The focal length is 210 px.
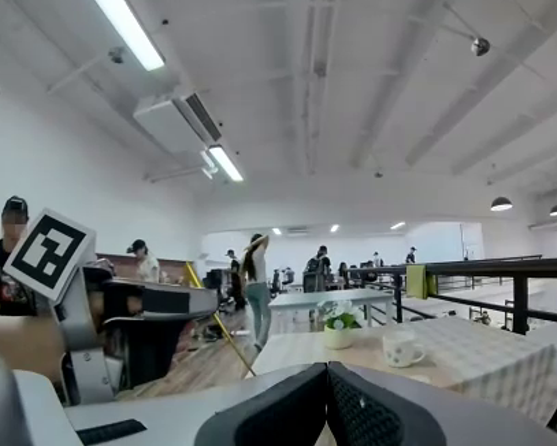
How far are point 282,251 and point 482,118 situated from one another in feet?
17.85

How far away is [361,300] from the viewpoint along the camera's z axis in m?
1.65

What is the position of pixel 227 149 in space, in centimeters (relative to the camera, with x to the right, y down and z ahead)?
(-89.3, -127.4, 369.0)

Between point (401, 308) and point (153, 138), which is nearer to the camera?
point (401, 308)

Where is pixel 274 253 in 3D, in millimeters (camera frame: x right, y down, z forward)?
(-128, 854, 5842)

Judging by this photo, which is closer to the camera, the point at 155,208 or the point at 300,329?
the point at 300,329

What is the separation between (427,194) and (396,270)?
3.69m

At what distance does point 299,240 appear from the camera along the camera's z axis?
577.7cm

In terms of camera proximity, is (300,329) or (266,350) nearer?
(266,350)

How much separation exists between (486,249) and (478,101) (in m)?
3.64

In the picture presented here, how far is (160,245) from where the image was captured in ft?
12.48

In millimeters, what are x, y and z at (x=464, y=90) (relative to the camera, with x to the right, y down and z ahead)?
(2565, -2165, 2159)

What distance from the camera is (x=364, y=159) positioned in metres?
4.21

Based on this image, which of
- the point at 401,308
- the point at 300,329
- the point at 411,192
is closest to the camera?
the point at 401,308

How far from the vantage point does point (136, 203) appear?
3.34 m

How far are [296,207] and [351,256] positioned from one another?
6.452ft

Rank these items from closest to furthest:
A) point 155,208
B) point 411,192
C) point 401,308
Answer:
1. point 401,308
2. point 155,208
3. point 411,192

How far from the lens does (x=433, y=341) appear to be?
53.6cm

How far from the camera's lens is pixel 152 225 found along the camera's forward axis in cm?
366.2

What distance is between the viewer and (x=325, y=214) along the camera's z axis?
475.4 cm

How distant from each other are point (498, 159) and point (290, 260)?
19.167 ft

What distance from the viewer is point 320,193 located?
484.4 cm

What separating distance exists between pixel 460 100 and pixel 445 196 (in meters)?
2.63
